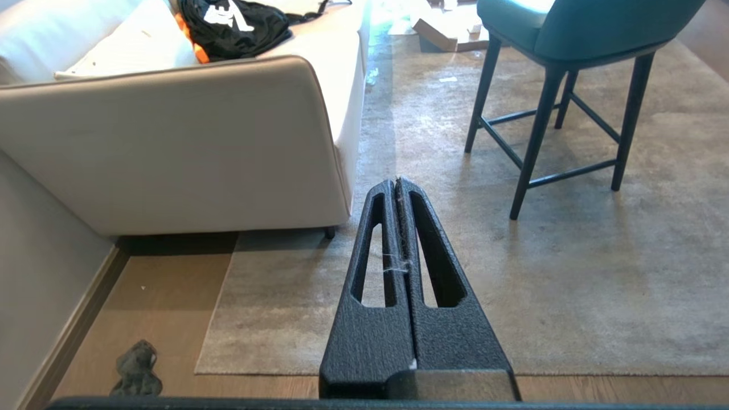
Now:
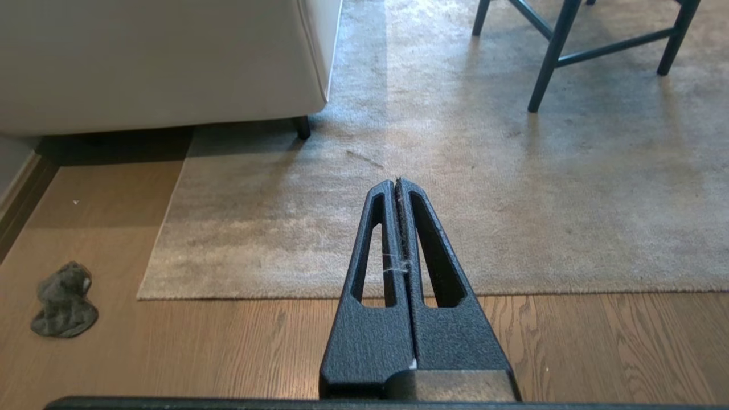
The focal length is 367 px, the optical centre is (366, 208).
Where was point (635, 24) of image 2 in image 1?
[593, 146]
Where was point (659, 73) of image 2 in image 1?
[612, 189]
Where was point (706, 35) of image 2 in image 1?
[648, 157]
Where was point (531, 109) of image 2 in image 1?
[512, 217]
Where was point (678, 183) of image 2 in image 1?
[629, 282]
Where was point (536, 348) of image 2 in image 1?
out of view
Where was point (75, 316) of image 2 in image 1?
[145, 387]
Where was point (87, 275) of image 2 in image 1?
[154, 352]
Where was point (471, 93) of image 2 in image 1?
[464, 202]
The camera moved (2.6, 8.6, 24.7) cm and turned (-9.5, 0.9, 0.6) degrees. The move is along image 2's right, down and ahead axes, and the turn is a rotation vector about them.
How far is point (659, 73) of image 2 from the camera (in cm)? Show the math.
In image 1: (612, 189)
Lens distortion: small
With the camera's turn undone = (612, 189) rotated by (9.5, -0.9, -0.6) degrees = (609, 125)
Shift in y = 125 - 73 = 52 px
Pixels from centre = 125 - 208 = -83 px
Depth = (focal length · move down - pixels from centre · move ahead) / shift = (367 · 8.6 - (-83) · 24.7) / 52 = (3156.2 - (-2050.1)) / 52 = 5206.3 / 52 = 100.1 cm
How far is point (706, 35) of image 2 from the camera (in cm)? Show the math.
In image 1: (648, 157)
Lens distortion: small
With the camera's turn undone = (648, 157) rotated by (9.5, -0.9, -0.6) degrees = (649, 91)
Shift in x = 649 - 706 = -57 px
Pixels from centre = 649 - 366 = 283 px
Depth = (focal length · move right - pixels from centre · move ahead) / shift = (367 · 2.6 - 283 · 24.7) / (-57) = (954.2 - 6990.1) / (-57) = -6035.9 / (-57) = 105.9 cm
